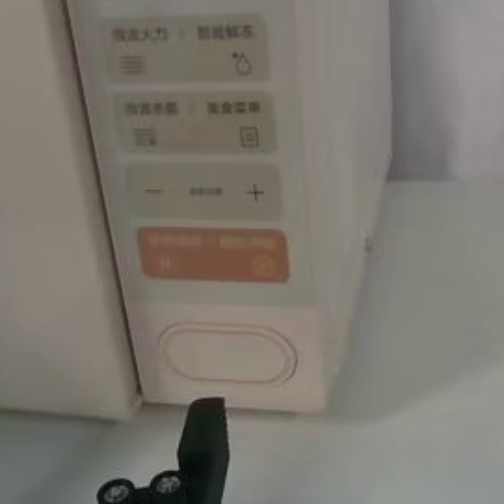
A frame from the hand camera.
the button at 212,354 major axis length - 5.4 centimeters
